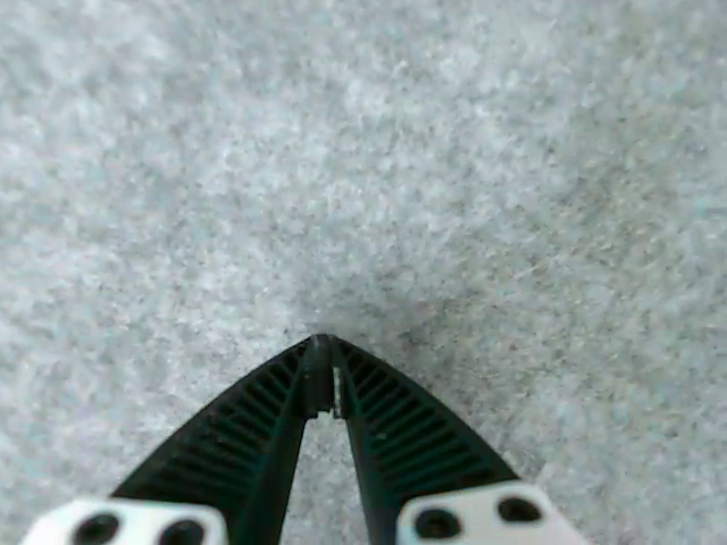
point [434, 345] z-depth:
120 millimetres
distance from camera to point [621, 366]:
125 millimetres
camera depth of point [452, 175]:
107 millimetres
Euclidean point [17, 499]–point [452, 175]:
130 millimetres
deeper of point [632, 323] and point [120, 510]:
Point [632, 323]
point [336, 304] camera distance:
115 millimetres
